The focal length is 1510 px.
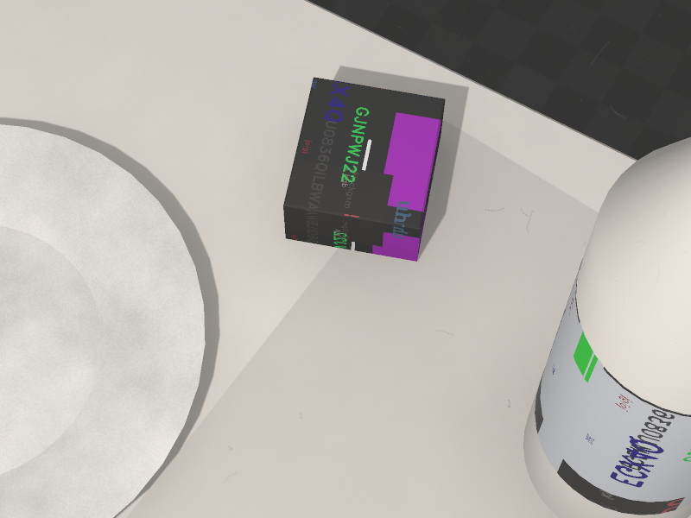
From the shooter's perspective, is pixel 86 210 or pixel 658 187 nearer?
pixel 658 187

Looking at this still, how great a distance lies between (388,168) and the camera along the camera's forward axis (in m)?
0.63

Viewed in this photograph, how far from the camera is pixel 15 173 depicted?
64.8 cm

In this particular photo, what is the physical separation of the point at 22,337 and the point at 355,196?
0.15 meters

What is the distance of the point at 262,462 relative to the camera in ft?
1.99

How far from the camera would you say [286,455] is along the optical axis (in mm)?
607

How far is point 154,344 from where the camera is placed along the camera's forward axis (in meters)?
0.61

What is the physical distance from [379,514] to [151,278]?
0.443 ft

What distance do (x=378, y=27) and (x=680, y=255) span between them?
111.7 centimetres

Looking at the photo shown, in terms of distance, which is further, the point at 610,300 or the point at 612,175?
the point at 612,175

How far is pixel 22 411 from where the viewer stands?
61.0cm

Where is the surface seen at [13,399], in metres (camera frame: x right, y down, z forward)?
(-0.134, 0.057, 0.613)

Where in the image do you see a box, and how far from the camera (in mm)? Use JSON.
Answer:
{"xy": [364, 168], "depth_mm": 626}

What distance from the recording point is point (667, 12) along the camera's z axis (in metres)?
1.51

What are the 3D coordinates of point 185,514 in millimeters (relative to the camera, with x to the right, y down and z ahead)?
(-63, 101, 597)

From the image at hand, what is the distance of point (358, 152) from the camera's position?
0.63 m

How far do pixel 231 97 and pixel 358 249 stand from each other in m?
0.10

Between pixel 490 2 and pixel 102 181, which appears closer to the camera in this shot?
pixel 102 181
